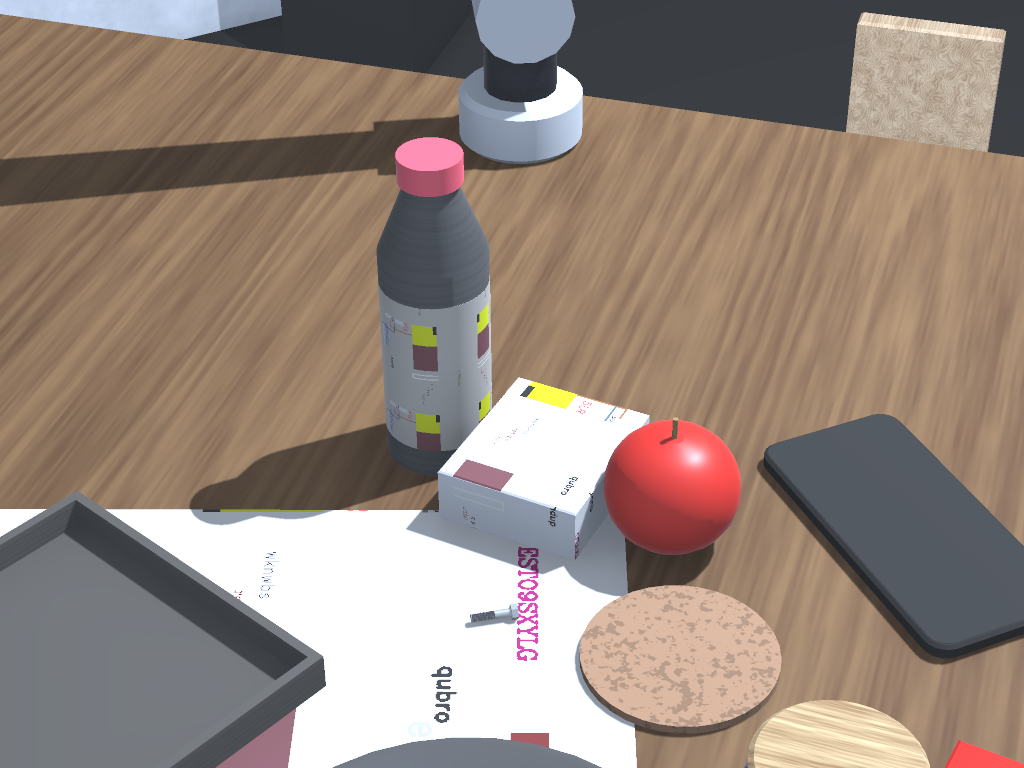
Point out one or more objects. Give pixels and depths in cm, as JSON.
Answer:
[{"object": "phone", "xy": [908, 531], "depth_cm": 90.0}, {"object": "bottle", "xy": [433, 309], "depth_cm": 89.1}]

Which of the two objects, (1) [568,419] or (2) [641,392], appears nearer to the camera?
(1) [568,419]

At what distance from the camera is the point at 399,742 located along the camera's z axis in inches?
31.83

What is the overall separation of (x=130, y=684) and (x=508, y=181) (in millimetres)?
447

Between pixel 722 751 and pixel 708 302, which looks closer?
pixel 722 751

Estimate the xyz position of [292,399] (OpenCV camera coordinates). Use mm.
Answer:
(-110, 8, 998)

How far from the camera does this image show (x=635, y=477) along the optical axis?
0.870m

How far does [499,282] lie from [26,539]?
1.018 feet

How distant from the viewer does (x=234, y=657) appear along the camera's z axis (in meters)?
0.845

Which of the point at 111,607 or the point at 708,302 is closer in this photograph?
the point at 111,607

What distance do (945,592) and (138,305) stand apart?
45.9cm

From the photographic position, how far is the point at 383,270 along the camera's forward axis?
894 millimetres

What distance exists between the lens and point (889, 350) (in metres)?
1.029

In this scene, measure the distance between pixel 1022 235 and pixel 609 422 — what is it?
320mm

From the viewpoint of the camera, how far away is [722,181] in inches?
46.00

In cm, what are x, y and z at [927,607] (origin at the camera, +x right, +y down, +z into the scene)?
(18.0, 9.7, 86.0)

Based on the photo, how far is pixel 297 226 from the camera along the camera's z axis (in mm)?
1131

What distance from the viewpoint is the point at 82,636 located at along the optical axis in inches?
33.69
